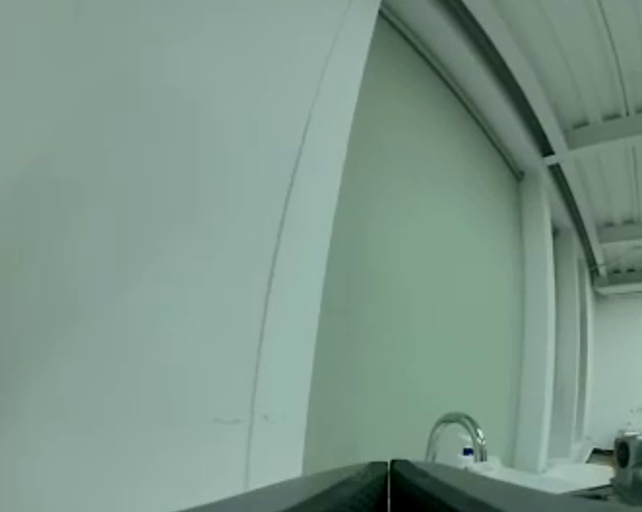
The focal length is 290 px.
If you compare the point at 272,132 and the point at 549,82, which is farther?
the point at 549,82

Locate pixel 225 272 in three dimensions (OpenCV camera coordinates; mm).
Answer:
(-131, 20, 411)

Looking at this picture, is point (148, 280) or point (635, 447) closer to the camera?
point (635, 447)

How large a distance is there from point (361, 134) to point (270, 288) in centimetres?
61.9

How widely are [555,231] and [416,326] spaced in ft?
7.976

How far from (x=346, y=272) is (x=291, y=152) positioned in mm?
322

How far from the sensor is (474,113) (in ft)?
4.755

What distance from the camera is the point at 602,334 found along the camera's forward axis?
2788mm

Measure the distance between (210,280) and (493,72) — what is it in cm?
173.5

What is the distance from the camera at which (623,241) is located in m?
2.193

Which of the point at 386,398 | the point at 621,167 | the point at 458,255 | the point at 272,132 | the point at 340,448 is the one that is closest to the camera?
the point at 272,132

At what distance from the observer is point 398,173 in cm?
93.8

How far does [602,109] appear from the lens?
1.363m

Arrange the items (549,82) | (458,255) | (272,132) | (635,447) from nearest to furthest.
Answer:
1. (635,447)
2. (272,132)
3. (458,255)
4. (549,82)

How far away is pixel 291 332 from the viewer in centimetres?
44.4

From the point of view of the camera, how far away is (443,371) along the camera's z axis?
34.47 inches

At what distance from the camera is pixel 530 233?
161.1 centimetres

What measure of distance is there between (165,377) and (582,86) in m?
2.346

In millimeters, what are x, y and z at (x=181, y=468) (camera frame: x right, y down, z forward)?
(-195, 256, 308)

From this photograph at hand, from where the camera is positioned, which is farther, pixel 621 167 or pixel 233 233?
pixel 621 167

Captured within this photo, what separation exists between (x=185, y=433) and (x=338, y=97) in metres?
0.647

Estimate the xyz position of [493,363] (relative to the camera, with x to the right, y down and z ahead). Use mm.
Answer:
(782, 472, 1114)

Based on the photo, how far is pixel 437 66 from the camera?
127.3cm
